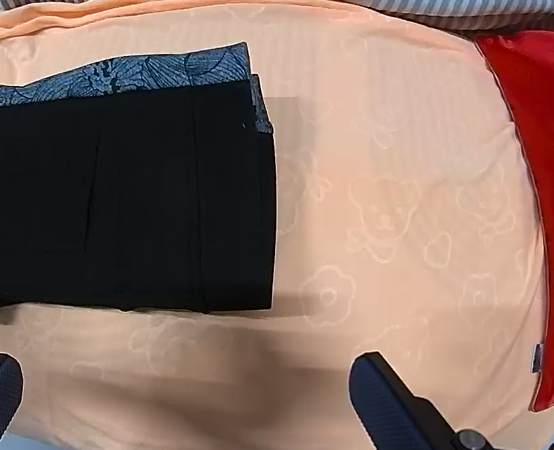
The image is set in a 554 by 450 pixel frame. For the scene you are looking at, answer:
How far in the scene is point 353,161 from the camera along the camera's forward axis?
1.159 feet

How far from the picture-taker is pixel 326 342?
0.32 metres

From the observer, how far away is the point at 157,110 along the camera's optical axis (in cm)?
26.8

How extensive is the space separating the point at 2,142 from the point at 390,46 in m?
0.39

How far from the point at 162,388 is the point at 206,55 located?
268 millimetres

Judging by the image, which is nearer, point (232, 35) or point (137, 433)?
point (137, 433)

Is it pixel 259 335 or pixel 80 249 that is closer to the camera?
pixel 80 249

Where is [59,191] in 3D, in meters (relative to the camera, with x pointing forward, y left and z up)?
(0.252, 0.155, 0.026)

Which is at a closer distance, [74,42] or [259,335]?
[259,335]

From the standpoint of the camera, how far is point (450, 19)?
38.8 cm

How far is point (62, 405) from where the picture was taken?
0.29 meters

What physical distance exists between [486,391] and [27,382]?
0.44 metres

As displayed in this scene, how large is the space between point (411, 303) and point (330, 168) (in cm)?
13.8

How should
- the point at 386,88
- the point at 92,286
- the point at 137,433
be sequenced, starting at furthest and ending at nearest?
1. the point at 386,88
2. the point at 137,433
3. the point at 92,286

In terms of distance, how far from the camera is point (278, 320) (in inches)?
12.40

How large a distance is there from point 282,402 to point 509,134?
364mm

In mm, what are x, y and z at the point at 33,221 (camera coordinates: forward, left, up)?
(247, 175, 5)

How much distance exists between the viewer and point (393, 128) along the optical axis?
1.200 feet

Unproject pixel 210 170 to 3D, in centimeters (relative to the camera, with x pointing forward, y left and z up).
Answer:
(26.0, 4.4, 3.6)

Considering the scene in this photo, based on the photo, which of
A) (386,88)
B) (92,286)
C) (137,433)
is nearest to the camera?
(92,286)

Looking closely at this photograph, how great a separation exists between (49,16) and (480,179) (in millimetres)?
521

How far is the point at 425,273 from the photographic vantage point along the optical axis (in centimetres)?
33.4

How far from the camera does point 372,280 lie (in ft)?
1.08
